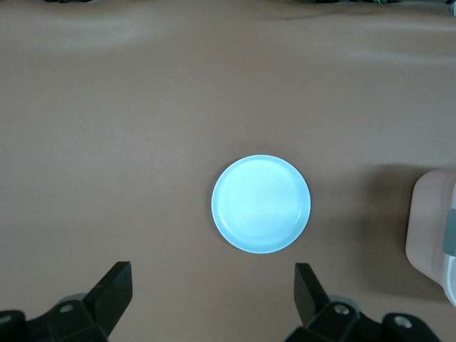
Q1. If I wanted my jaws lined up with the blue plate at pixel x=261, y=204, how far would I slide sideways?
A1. 6.9 cm right.

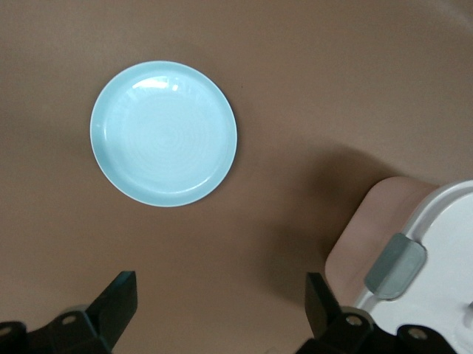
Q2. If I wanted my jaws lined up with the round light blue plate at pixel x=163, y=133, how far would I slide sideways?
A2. 8.9 cm left.

